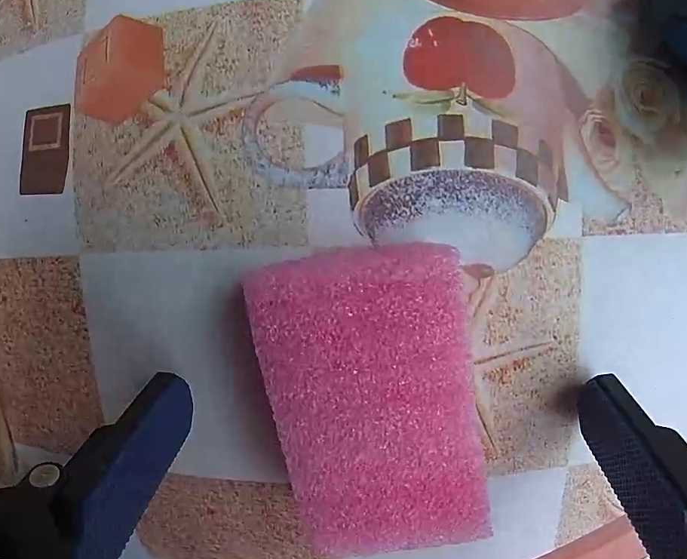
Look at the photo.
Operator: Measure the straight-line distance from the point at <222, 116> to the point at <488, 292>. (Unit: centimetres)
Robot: 7.6cm
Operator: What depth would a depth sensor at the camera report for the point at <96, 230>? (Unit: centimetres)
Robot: 11.3cm
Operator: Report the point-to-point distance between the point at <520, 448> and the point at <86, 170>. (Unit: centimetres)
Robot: 13.8cm
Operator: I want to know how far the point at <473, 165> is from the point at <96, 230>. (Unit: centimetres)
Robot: 9.9cm
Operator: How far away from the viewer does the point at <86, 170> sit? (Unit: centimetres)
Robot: 11.0cm
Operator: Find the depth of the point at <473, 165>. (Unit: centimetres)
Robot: 10.2cm
